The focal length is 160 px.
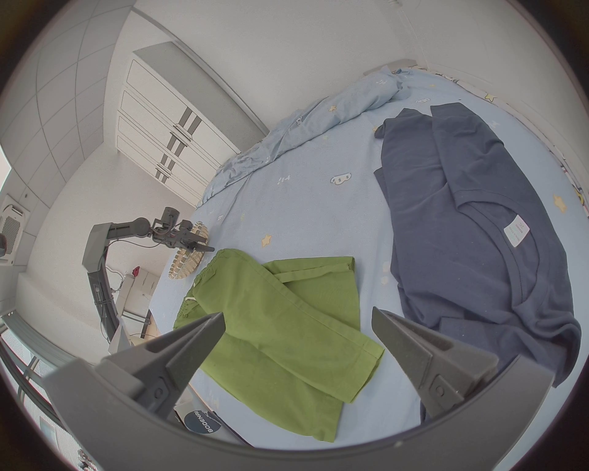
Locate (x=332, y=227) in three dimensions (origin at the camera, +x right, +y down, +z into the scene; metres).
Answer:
(0.074, -0.016, 0.295)

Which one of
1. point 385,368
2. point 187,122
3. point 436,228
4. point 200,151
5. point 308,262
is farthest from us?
point 200,151

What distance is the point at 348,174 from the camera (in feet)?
1.131

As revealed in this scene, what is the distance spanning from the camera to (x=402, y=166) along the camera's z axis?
0.254 meters

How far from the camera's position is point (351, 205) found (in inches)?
11.62

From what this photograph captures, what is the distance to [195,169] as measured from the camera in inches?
63.17

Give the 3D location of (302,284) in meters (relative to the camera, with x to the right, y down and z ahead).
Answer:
(0.014, 0.080, 0.253)

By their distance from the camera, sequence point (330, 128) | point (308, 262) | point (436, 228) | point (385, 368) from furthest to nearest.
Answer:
point (330, 128), point (308, 262), point (436, 228), point (385, 368)

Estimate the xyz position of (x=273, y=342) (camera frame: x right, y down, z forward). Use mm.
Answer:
(-30, 161, 210)

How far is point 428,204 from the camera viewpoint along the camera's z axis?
193 mm

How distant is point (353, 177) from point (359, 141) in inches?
6.22

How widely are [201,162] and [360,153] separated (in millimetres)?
1757

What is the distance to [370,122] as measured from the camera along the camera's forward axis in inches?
15.92

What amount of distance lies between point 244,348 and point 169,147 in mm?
2081

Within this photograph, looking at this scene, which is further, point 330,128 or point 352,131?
point 330,128

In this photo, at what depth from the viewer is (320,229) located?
31.1 centimetres

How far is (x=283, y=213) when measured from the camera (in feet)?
1.371

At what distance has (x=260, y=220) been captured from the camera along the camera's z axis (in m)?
0.468

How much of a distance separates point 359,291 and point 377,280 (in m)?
0.029

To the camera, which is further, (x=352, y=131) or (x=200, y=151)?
(x=200, y=151)

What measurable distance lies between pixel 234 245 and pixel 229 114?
4.917ft

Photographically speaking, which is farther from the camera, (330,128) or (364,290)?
(330,128)

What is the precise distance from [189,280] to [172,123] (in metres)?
1.554
